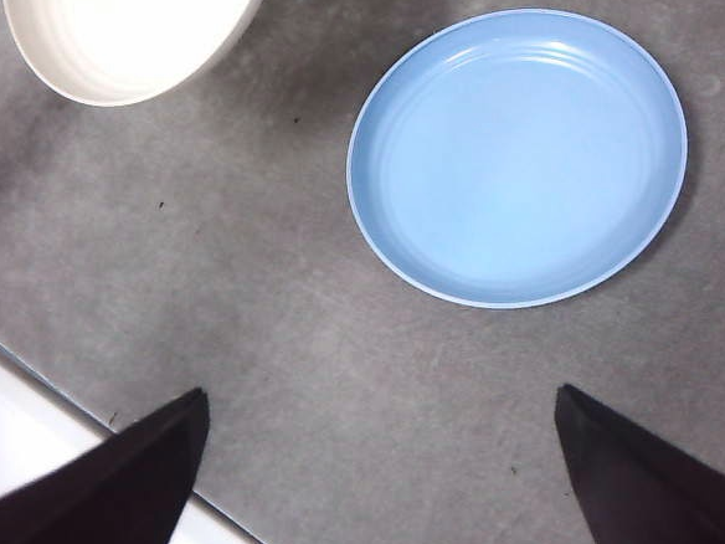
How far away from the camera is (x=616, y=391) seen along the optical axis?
30.1 cm

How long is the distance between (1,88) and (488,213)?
473 millimetres

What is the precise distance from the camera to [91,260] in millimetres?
438

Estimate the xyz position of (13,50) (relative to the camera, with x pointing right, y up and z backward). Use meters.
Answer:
(-0.333, 0.212, -0.545)

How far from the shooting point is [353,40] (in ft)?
1.396

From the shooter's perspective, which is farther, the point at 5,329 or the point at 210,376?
the point at 5,329

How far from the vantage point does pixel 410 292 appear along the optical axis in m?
0.354

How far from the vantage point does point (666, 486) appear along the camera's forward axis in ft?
0.265

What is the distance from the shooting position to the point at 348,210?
384 millimetres

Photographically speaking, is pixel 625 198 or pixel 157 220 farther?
pixel 157 220

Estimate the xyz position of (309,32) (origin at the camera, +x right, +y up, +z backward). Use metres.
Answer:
(-0.041, 0.186, -0.439)

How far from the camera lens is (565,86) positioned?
14.07 inches

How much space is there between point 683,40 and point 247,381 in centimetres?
35.4

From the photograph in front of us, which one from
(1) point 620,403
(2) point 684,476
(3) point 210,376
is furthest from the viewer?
(3) point 210,376

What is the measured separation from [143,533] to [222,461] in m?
0.275

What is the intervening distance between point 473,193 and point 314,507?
0.214 m

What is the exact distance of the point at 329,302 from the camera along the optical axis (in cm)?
36.8
